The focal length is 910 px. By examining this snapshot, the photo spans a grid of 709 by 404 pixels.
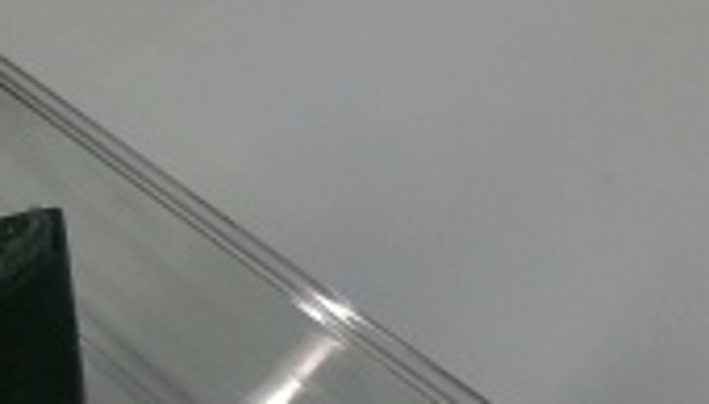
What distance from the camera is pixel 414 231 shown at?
202 millimetres

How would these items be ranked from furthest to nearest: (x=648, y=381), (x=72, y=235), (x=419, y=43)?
(x=419, y=43)
(x=72, y=235)
(x=648, y=381)

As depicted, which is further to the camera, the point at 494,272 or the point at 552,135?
the point at 552,135

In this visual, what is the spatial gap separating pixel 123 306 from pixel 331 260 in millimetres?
44

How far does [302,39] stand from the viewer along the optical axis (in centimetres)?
24.0

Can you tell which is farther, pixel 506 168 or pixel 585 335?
pixel 506 168

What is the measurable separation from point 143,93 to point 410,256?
0.266 ft

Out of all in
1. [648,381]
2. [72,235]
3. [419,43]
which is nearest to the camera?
[648,381]

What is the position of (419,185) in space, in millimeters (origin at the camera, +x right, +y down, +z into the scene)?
(15, -4, 210)

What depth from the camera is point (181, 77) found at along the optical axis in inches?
9.15

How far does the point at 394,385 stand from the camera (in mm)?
180

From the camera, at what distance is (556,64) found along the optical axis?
0.23m

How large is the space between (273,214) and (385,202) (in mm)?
25

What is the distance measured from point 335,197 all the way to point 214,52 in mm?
58

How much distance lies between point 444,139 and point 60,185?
0.292 feet

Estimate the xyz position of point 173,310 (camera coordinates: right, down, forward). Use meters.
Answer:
(-0.037, 0.022, 0.192)

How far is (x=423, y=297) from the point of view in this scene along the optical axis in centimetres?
19.2

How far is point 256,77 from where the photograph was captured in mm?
232

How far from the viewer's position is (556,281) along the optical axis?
0.634 feet

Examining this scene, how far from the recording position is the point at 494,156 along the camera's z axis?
0.21m

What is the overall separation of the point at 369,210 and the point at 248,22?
0.230 feet

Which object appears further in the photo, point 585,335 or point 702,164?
point 702,164

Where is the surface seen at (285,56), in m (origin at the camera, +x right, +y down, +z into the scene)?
(-0.017, -0.038, 0.236)
